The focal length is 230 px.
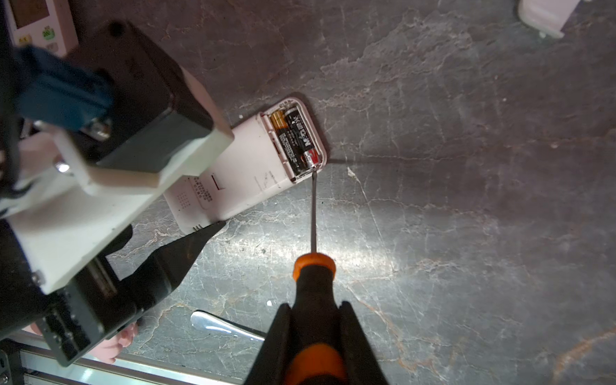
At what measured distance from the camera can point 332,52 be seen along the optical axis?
16.3cm

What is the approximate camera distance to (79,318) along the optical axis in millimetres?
105

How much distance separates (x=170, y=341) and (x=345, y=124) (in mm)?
252

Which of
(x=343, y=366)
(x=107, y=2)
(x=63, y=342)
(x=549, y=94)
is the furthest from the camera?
(x=107, y=2)

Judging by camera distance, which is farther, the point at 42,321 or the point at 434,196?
the point at 434,196

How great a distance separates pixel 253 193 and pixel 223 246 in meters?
0.063

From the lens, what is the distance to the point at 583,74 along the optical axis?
0.447 feet

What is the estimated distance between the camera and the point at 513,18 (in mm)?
138

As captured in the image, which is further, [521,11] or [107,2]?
[107,2]

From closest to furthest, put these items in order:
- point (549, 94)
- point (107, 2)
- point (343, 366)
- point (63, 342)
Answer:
point (343, 366) → point (63, 342) → point (549, 94) → point (107, 2)

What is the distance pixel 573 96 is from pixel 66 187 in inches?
10.64

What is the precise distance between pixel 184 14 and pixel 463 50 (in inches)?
8.08

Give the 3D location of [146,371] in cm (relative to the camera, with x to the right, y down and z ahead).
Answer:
(-16.6, 17.1, 24.8)

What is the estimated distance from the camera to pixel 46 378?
285 millimetres

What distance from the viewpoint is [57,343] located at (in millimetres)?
117

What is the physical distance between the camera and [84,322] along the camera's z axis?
10.5 centimetres

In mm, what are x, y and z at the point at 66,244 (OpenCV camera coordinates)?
(-96, 19, 95)

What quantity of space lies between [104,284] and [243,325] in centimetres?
13.1

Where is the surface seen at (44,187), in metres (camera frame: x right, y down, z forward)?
(-0.107, -0.002, 0.096)

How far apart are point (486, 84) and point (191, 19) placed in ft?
0.712

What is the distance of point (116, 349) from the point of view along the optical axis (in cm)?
21.0

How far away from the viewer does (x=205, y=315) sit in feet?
0.726
